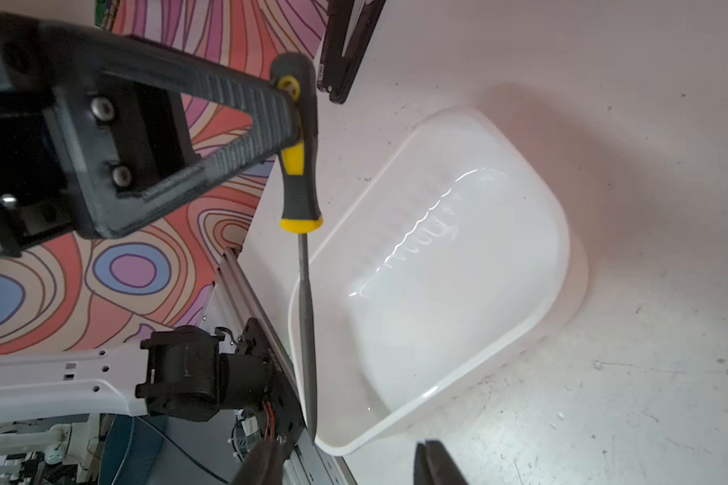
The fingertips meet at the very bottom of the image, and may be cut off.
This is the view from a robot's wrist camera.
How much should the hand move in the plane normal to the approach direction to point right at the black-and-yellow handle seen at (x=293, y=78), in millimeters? left by 23 and up by 81
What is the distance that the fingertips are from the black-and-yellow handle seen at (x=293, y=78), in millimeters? 119
